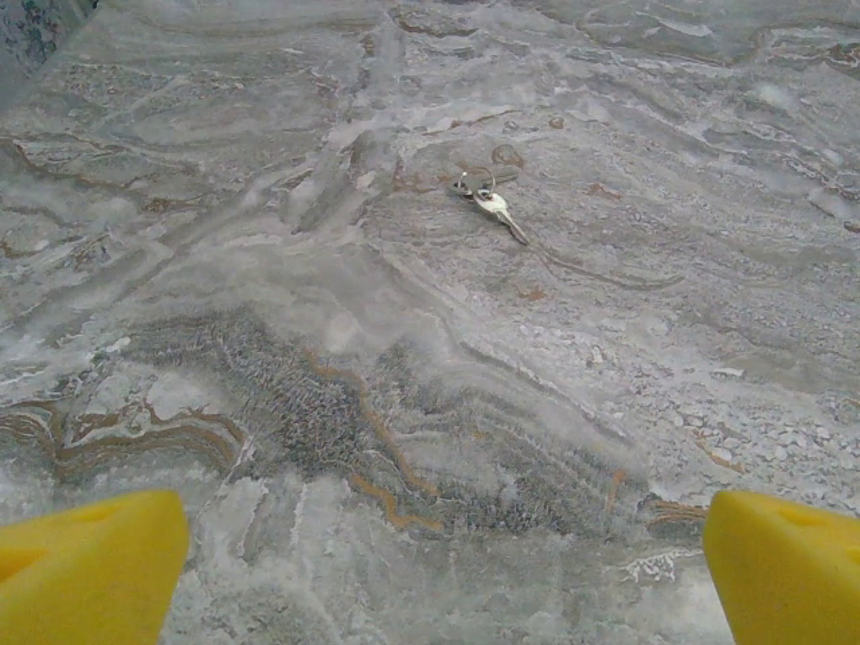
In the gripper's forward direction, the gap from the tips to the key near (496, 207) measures 0.14 metres.
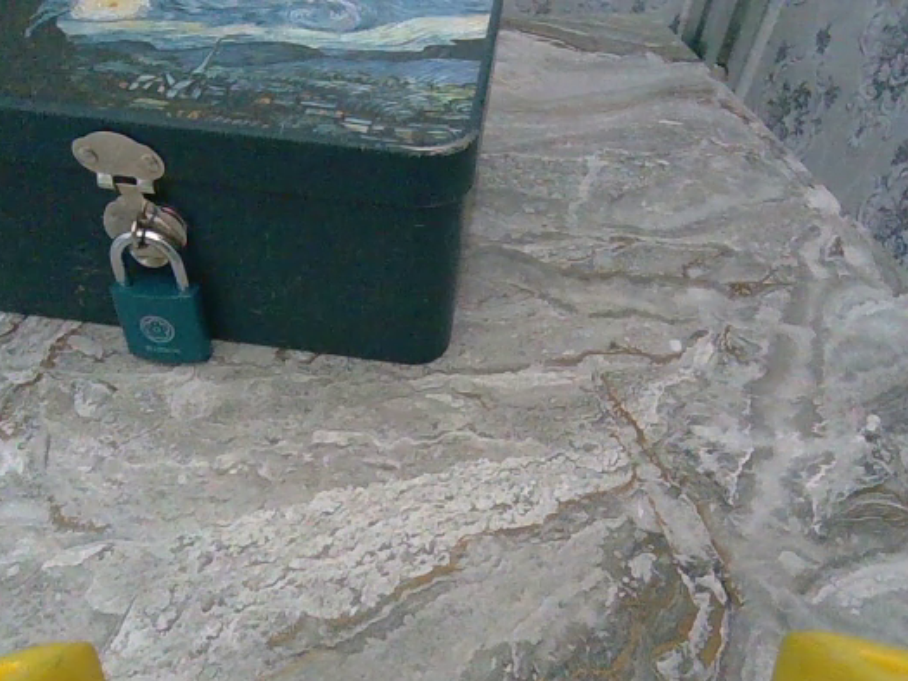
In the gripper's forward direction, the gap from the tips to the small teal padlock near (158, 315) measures 0.12 metres.
